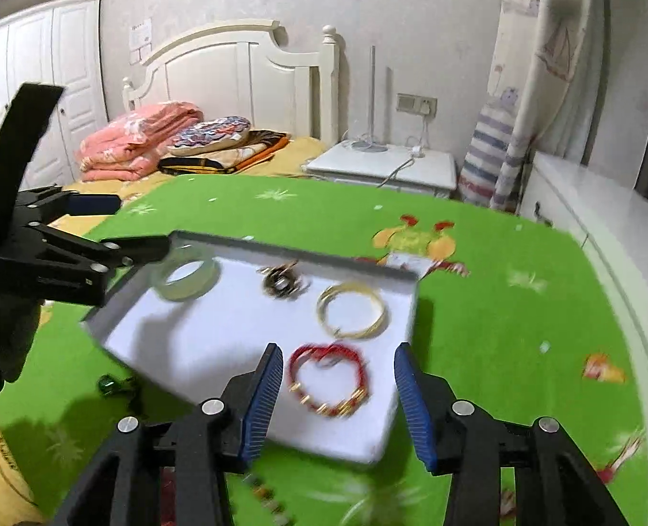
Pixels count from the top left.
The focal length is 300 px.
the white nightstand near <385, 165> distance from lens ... 101.3 centimetres
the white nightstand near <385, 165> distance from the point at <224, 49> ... 106.1 centimetres
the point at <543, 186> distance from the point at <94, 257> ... 78.7 centimetres
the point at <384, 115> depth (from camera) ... 118.6 centimetres
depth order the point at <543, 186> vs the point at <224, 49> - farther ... The point at <224, 49>
